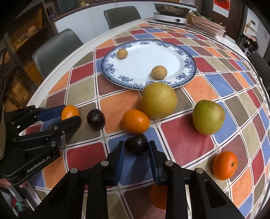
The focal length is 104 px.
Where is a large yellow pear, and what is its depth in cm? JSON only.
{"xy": [159, 100], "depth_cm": 11.8}
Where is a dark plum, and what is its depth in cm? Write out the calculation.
Location: (137, 146)
Endpoints: (126, 150), (148, 141)
Size in the image = sqrt((148 - 126)^2 + (150 - 141)^2) = 24 px
Real size ≈ 2.8 cm
Depth = focal length * real size / size in the image = 104 * 2.8 / 24 = 12.1 cm
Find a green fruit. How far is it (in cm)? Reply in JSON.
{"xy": [208, 117], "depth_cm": 10.3}
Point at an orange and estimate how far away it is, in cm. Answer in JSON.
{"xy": [69, 112], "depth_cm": 13.8}
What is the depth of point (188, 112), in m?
0.151
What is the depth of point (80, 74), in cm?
22.2
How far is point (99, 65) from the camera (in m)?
0.230
